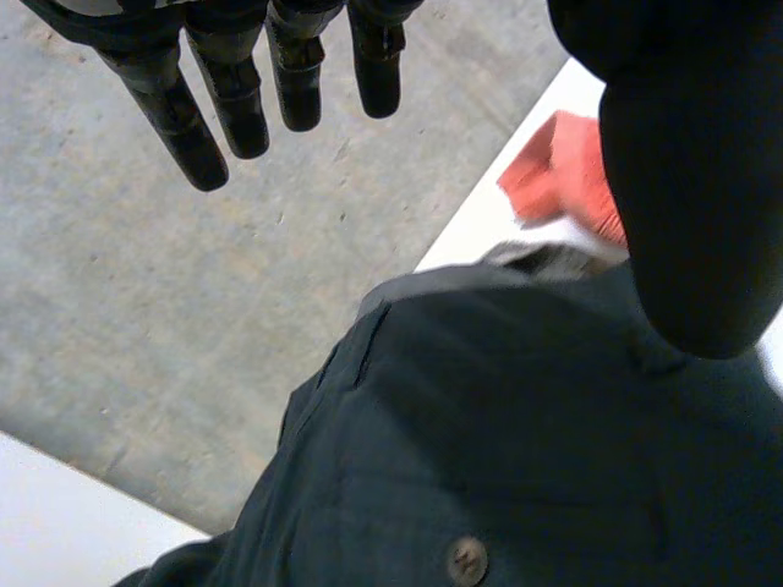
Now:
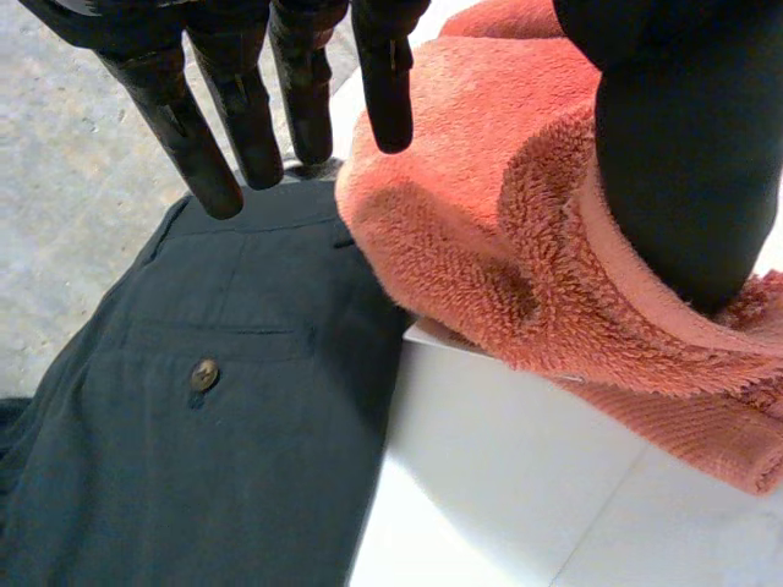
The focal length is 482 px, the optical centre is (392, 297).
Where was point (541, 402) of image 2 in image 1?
out of view
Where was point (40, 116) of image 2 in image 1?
[209, 227]
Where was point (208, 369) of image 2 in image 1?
[471, 554]
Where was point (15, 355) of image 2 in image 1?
[179, 466]
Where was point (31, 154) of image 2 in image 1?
[199, 264]
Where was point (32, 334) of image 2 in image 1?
[195, 444]
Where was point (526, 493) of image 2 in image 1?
out of view
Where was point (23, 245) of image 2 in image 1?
[190, 354]
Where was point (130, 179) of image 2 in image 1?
[287, 279]
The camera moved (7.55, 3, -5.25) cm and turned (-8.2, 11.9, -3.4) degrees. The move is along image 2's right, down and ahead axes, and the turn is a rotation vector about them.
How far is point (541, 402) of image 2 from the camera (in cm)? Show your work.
Match in image 1: out of view, so can't triangulate
Estimated depth ≈ 14.4 cm
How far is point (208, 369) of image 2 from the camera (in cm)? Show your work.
Match in image 1: (471, 554)
Lens distortion: small
With the camera's turn undone = (471, 554) rotated by (8.2, -11.9, 3.4) degrees = (356, 470)
Parallax in x = 356 - 208 = 148 px
Pixels from centre = 356 - 392 = -36 px
Depth = (focal length × move right - pixels from centre × move ahead) / parallax = (482 × 7.55 - (-36) × (-5.25)) / 148 = (3639.1 - 189) / 148 = 3450.1 / 148 = 23.3 cm
